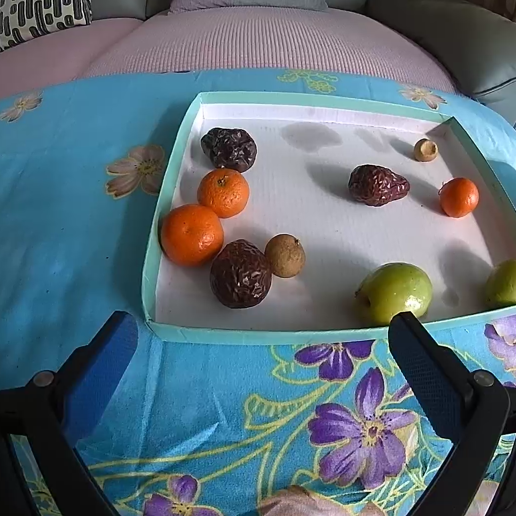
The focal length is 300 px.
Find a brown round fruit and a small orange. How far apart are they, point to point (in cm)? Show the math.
Brown round fruit: pixel (285, 255), depth ≈ 17.8 cm
Small orange: pixel (192, 232), depth ≈ 17.4 cm
Offset in the image plane ≈ 5.6 cm
Depth offset = 17.8 - 17.4 = 0.4 cm
Distance = √(offset in the image plane² + depth offset²) = √(5.6² + 0.4²) = 5.6 cm
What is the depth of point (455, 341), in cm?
16.7
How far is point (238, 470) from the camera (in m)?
0.122
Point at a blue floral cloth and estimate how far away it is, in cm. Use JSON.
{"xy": [27, 206], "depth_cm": 22.4}
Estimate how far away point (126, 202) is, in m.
0.232
